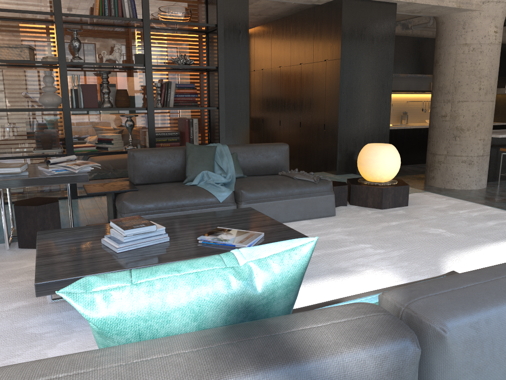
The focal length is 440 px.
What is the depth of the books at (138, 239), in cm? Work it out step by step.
Opposite edges: (101, 241), (164, 226)
True size ~ 38.0 cm
Size in the image = sqrt((164 - 101)**2 + (241 - 226)**2) = 65 px
Distance from the camera = focal length * true size / size in the image = 440 * 38.0 / 65 = 257.2 cm
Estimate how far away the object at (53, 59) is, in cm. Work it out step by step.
Opposite edges: (42, 58), (69, 59)
True size ~ 31.4 cm
Size in the image = sqrt((69 - 42)**2 + (59 - 58)**2) = 27 px
Distance from the camera = focal length * true size / size in the image = 440 * 31.4 / 27 = 511.7 cm
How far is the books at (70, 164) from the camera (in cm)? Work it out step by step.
Opposite edges: (49, 159), (99, 168)
True size ~ 41.6 cm
Size in the image = sqrt((99 - 49)**2 + (168 - 159)**2) = 51 px
Distance from the camera = focal length * true size / size in the image = 440 * 41.6 / 51 = 358.9 cm
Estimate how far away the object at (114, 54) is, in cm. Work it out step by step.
Opposite edges: (101, 53), (121, 53)
True size ~ 25.3 cm
Size in the image = 121 - 101 = 20 px
Distance from the camera = focal length * true size / size in the image = 440 * 25.3 / 20 = 556.6 cm
